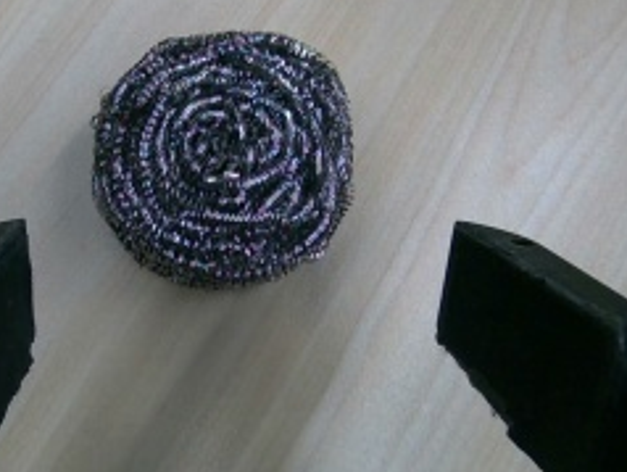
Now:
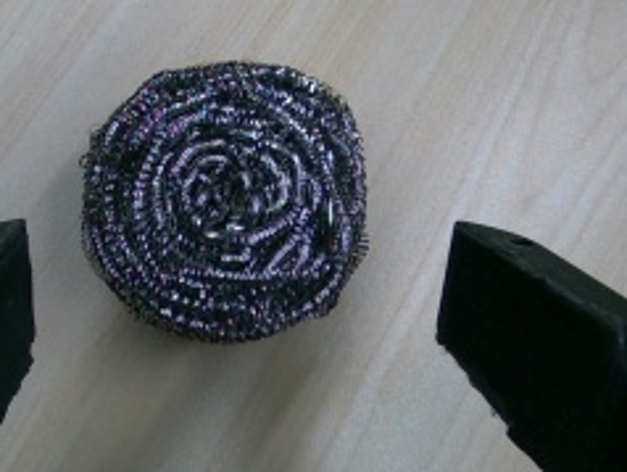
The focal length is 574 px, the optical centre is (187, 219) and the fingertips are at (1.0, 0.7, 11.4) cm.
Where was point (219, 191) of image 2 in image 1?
[217, 143]
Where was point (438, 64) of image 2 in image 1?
[425, 45]
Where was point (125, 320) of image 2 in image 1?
[130, 274]
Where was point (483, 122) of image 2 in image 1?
[467, 99]
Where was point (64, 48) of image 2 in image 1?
[78, 27]
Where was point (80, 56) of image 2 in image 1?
[92, 35]
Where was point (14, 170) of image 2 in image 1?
[29, 138]
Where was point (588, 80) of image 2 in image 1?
[567, 60]
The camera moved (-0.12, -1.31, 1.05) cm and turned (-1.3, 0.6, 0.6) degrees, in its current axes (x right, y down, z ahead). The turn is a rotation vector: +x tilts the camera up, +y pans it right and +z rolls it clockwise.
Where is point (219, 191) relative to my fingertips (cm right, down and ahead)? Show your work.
Same point in image 1: (217, 143)
Lens distortion: small
Corrected for the turn = (217, 143) rotated by (1.3, -0.6, -0.6) degrees = (210, 129)
Shift in y = 129 - 191 = -62 px
Pixels from centre = 129 - 219 = -90 px
Depth = (focal length * move down - pixels from centre * move ahead) / shift = (574 * (-1.31) - (-90) * 1.05) / (-62) = (-751.94 - (-94.5)) / (-62) = -657.44 / (-62) = 10.6 cm
Right of the camera = (x - centre x) * depth / focal length = (219 - 187) * 10.6 / 574 = 0.6 cm
Down from the camera = (y - centre y) * depth / focal length = (191 - 219) * 10.6 / 574 = -0.5 cm
From the fingertips = (right, down, depth) - fingertips = (0.6, -0.5, 10.6) - (1.0, 0.7, 11.4) = (-0.4, -1.2, -0.8) cm
Between the fingers? maybe
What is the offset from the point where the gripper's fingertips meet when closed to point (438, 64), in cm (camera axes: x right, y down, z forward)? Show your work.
Same point in image 1: (425, 45)
Lens distortion: small
Corrected for the turn = (425, 45) rotated by (1.3, -0.6, -0.6) degrees = (418, 29)
Shift in y = 29 - 64 = -35 px
Pixels from centre = 29 - 219 = -190 px
Depth = (focal length * move down - pixels from centre * move ahead) / shift = (574 * (-1.31) - (-190) * 1.05) / (-35) = (-751.94 - (-199.5)) / (-35) = -552.44 / (-35) = 15.8 cm
Right of the camera = (x - centre x) * depth / focal length = (438 - 187) * 15.8 / 574 = 6.9 cm
Down from the camera = (y - centre y) * depth / focal length = (64 - 219) * 15.8 / 574 = -4.3 cm
From the fingertips = (right, down, depth) - fingertips = (6.9, -4.3, 15.8) - (1.0, 0.7, 11.4) = (5.9, -5.0, 4.4) cm
Between the fingers? no
